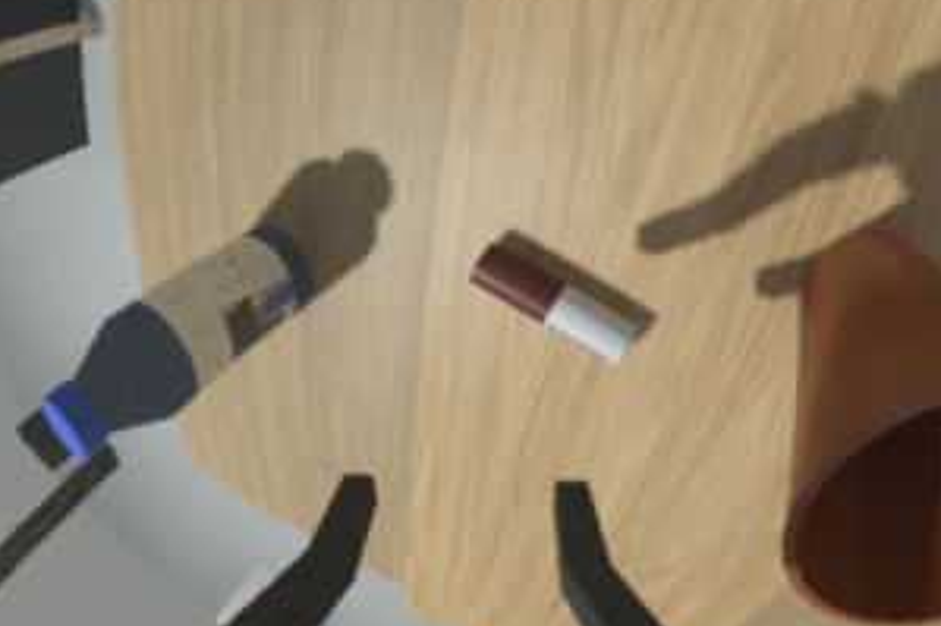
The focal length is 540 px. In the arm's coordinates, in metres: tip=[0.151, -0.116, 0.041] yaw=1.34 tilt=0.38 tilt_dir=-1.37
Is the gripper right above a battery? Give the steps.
Battery: pixel (552, 303)
Spot straight below the gripper: (563, 318)
Gap right in the image ≈ -0.001 m
Gap up in the image ≈ 0.015 m
Image right, in the arm's axes = (cos(yaw), sin(yaw)) = (cos(1.34), sin(1.34)) = (0.229, 0.973)
Image up, in the arm's axes = (-sin(yaw), cos(yaw)) = (-0.973, 0.229)
Move = gap right · image right + gap up · image up = -0.001 · (0.229, 0.973) + 0.015 · (-0.973, 0.229) = (-0.015, 0.002) m
Goal = tip + move = (0.151, -0.116) + (-0.015, 0.002) = (0.136, -0.114) m
Length of the move = √((-0.015)² + 0.002²) = 0.015 m
Lined up (within 0.02 m)? 0.015 < 0.02, so yes
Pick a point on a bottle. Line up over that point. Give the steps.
Bottle: pixel (180, 338)
Spot straight below the gripper: (563, 318)
Gap right in the image ≈ -0.133 m
Gap up in the image ≈ 0.009 m, after correcting for the viewing angle (in raw pixels, the point is below the landing spot)
Image right, in the arm's axes = (cos(yaw), sin(yaw)) = (cos(1.34), sin(1.34)) = (0.229, 0.973)
Image up, in the arm's axes = (-sin(yaw), cos(yaw)) = (-0.973, 0.229)
Move = gap right · image right + gap up · image up = -0.133 · (0.229, 0.973) + 0.009 · (-0.973, 0.229) = (-0.039, -0.127) m
Goal = tip + move = (0.151, -0.116) + (-0.039, -0.127) = (0.112, -0.243) m
Length of the move = √((-0.039)² + (-0.127)²) = 0.133 m
Lined up already (within 0.02 m)? 0.133 ≥ 0.02, so no
